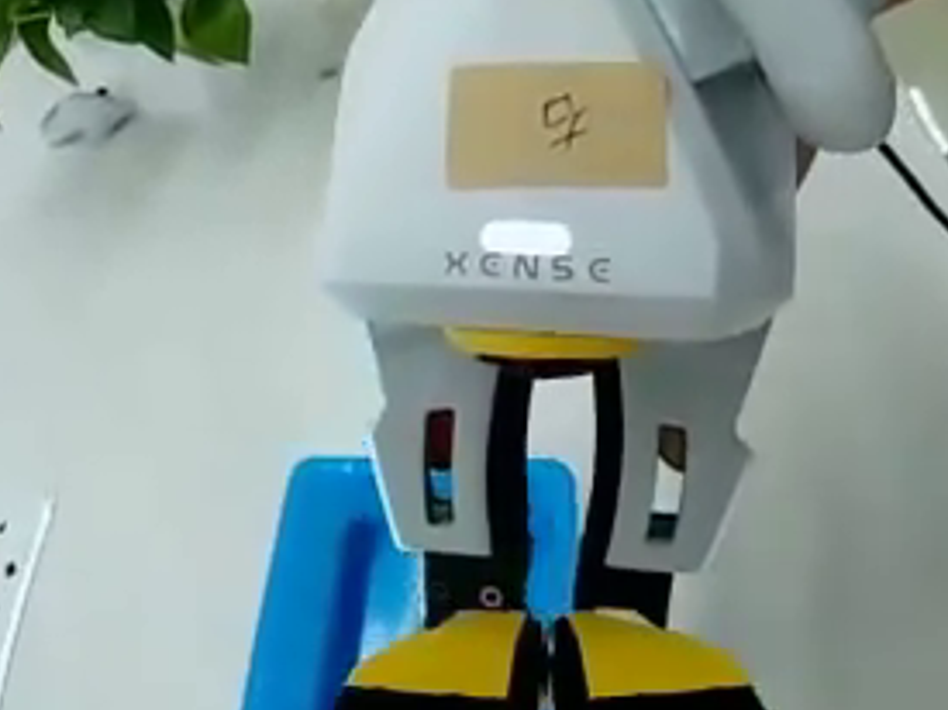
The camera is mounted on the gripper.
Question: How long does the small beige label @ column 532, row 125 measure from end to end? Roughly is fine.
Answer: 25 mm

